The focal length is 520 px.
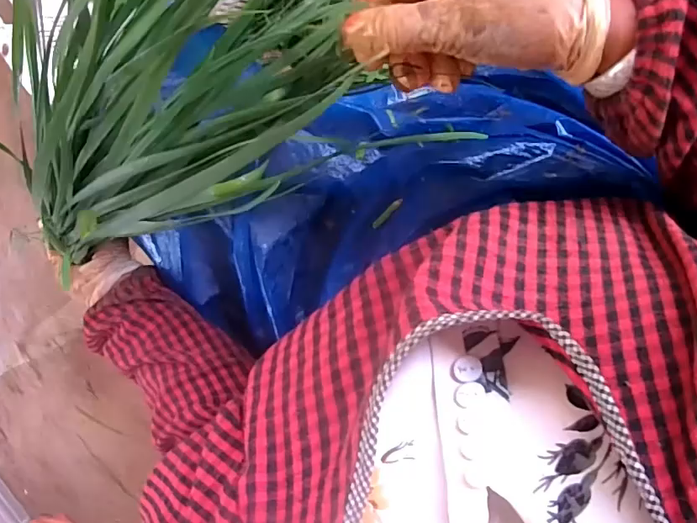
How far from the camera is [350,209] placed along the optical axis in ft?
1.328

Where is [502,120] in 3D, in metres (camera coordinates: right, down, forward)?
(0.125, -0.113, 0.395)

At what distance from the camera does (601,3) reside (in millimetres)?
188

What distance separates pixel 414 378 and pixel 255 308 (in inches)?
8.29

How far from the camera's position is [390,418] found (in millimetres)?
218

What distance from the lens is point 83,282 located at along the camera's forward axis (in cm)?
43.7

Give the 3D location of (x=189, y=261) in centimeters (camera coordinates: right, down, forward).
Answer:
(-13.0, 0.1, 40.9)

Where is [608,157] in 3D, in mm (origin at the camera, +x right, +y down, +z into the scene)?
(186, -71, 332)

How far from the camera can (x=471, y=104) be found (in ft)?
1.388

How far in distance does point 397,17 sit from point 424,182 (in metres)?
0.162

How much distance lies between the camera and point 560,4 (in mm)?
191

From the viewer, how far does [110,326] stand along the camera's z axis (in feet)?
1.333

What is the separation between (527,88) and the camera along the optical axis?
0.406 meters

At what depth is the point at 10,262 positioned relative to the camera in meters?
1.100
